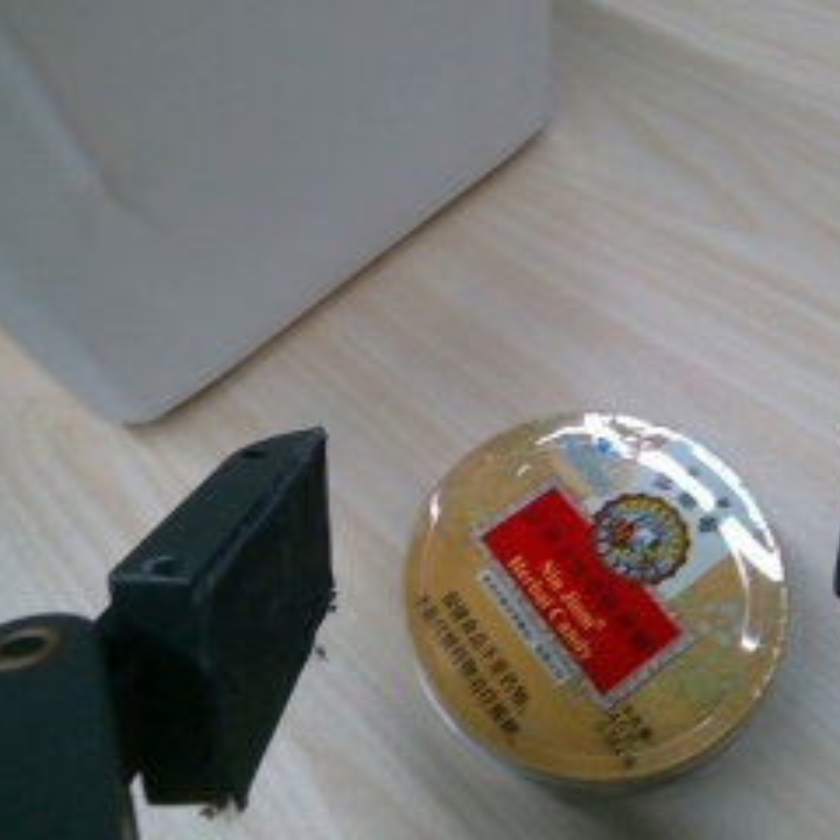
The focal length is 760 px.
Input: Wider than 2 in? I mean the tin. Write 1 for yes and 0 for no.
Output: 1
Input: What's the depth of the tin in this frame (inches)?
Output: 5.4 in
